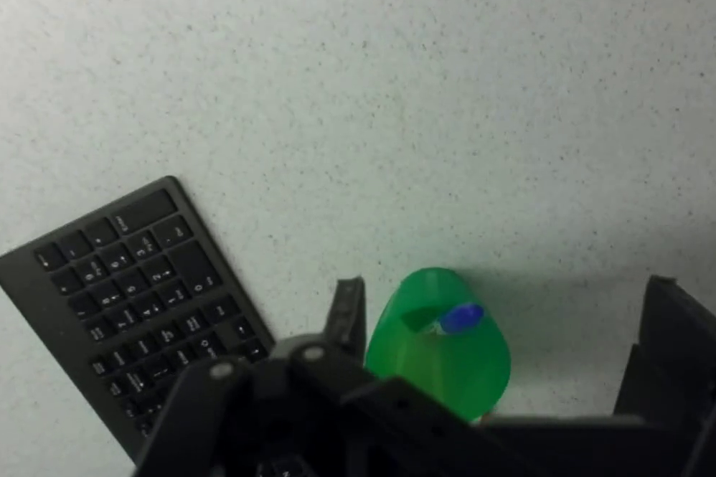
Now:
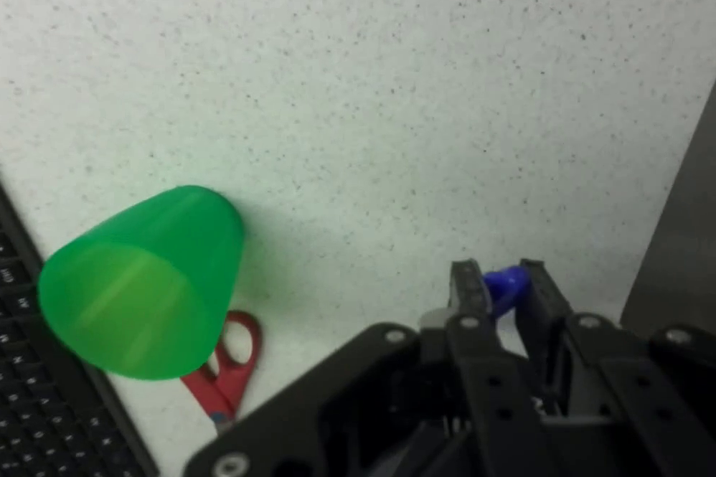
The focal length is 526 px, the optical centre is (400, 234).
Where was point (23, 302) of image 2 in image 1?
hidden
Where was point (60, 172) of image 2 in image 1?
[309, 297]
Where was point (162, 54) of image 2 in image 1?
[381, 182]
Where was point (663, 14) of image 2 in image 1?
out of view
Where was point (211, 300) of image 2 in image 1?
[485, 352]
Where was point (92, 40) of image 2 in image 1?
[329, 187]
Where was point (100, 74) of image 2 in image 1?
[336, 211]
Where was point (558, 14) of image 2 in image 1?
[677, 62]
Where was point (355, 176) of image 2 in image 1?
[544, 233]
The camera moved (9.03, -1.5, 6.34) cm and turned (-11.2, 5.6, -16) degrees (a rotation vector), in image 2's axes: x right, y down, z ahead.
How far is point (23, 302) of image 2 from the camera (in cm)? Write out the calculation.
In image 1: hidden, so can't triangulate
Depth by eye ≈ 32.9 cm
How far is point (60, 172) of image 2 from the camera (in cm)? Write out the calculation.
In image 1: (309, 297)
Lens distortion: small
Without the rotation = (309, 297) rotated by (11.2, -5.6, 16) degrees = (256, 160)
Shift in x = 256 - 60 = 196 px
Pixels from centre = 256 - 400 = -144 px
Depth = (focal length · move right - pixels from centre · move ahead) / shift = (526 · 9.03 - (-144) · 6.34) / 196 = (4749.78 - (-912.96)) / 196 = 5662.74 / 196 = 28.9 cm
